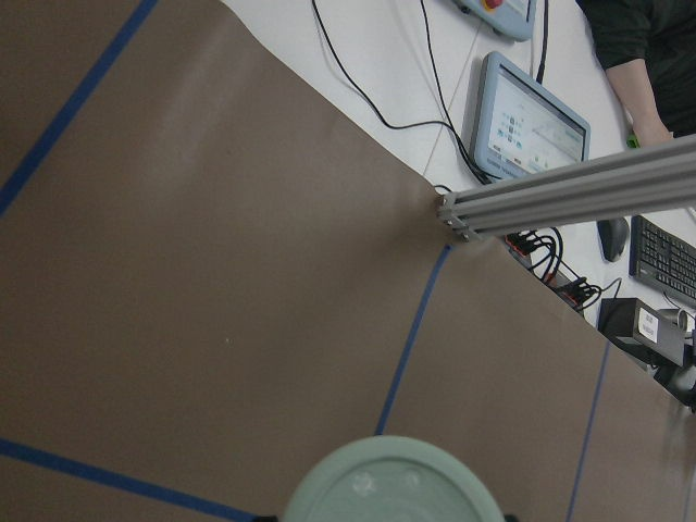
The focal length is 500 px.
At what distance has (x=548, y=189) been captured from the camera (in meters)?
0.484

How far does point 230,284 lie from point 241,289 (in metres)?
0.012

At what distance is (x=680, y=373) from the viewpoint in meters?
1.119

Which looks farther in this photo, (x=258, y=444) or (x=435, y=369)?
(x=435, y=369)

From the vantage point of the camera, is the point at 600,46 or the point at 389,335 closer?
the point at 389,335

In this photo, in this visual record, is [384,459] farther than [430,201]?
No

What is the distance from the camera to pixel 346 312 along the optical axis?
0.521 metres

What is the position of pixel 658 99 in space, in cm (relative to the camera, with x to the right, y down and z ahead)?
(73.7, -38.9, 119.4)

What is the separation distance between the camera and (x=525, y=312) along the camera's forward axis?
69.8 cm

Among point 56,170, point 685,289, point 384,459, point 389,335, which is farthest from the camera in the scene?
point 685,289

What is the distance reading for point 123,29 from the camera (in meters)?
0.412

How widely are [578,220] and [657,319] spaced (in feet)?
2.159

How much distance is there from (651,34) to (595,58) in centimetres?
13.3

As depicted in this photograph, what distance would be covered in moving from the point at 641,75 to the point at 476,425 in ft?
2.865

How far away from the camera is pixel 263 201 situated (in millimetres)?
475

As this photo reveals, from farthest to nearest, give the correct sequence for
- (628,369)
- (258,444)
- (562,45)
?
1. (562,45)
2. (628,369)
3. (258,444)

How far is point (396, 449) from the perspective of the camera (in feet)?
0.657

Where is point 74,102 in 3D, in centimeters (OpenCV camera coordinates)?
(-21.0, -12.3, 38.6)

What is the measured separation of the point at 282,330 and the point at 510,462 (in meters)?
0.384

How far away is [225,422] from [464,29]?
2.365ft

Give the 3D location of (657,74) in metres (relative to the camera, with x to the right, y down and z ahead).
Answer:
(0.699, -0.426, 1.134)

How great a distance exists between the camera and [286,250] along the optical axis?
1.591 feet

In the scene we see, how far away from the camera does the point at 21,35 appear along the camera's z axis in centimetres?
36.9
